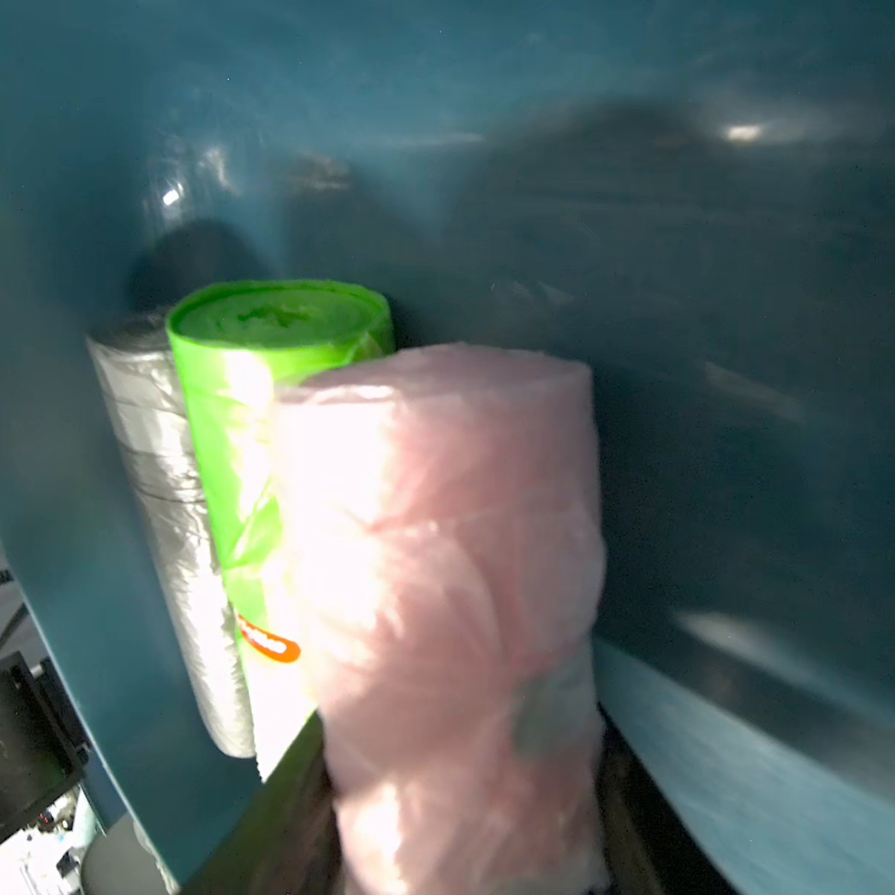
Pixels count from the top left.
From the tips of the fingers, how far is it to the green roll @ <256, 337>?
About 0.080 metres

